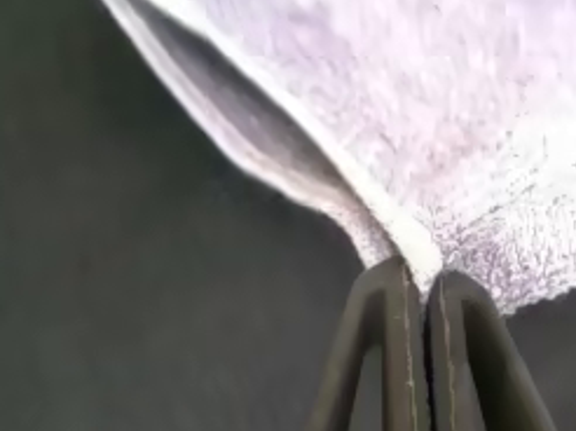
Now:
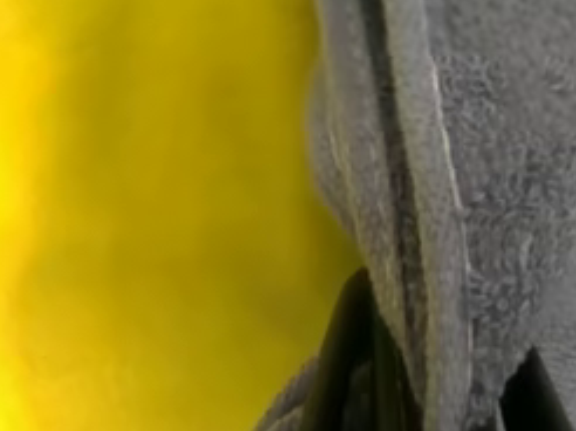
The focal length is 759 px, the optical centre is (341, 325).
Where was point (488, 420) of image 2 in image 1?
on the gripper
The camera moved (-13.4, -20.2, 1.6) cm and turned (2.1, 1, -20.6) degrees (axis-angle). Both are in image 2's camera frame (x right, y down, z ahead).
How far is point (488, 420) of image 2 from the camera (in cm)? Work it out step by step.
In image 1: it moves with the camera, so can't triangulate
Depth by eye ≈ 10.2 cm
